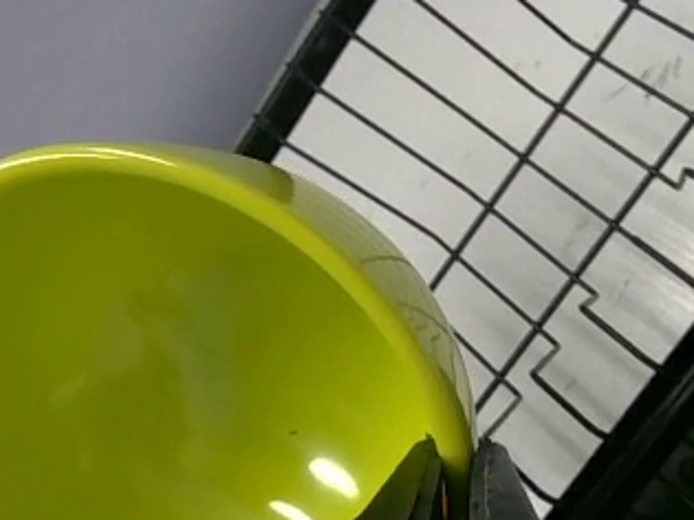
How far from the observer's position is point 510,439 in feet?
1.383

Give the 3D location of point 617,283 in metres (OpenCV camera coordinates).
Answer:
(0.130, 0.011, 0.405)

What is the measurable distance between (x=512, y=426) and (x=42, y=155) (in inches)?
12.78

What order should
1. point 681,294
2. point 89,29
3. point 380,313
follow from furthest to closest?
point 89,29 > point 681,294 > point 380,313

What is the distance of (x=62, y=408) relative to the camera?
190 millimetres

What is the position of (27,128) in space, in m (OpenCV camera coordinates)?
(-0.194, -0.079, 0.586)

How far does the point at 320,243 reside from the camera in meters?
0.127

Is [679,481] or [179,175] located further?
[679,481]

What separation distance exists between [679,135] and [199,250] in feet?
0.967

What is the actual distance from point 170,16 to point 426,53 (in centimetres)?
17.7

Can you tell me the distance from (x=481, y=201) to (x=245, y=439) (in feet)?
0.947

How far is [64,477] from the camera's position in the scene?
18.9 centimetres

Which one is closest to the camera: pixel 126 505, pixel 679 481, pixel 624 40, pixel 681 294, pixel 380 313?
pixel 380 313

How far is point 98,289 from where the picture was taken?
183 mm

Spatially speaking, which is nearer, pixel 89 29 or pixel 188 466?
pixel 188 466

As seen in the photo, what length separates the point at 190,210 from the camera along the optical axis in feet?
0.560

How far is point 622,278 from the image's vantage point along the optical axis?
0.404m

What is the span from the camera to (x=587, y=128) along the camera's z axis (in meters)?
0.431

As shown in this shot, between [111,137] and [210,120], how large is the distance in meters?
0.069

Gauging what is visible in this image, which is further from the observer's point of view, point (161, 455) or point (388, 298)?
point (161, 455)

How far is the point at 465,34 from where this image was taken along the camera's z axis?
1.667ft

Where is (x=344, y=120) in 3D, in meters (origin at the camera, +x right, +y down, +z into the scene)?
(0.001, -0.085, 0.556)

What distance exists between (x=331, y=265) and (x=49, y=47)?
0.492m
